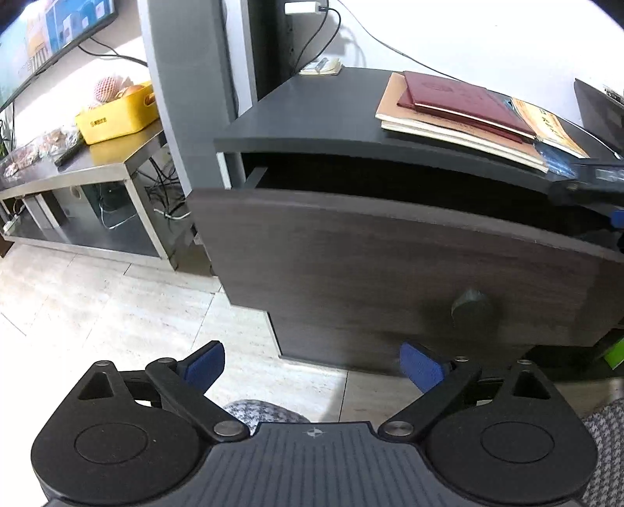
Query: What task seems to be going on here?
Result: A gripper seems to be opening or closing the dark wooden drawer.
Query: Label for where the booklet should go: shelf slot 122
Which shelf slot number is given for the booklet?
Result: Slot 122
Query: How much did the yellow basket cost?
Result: Can't tell from the photo.
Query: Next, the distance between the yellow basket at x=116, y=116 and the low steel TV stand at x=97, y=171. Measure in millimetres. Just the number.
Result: 188
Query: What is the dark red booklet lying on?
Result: Other books or papers on the dark cabinet.
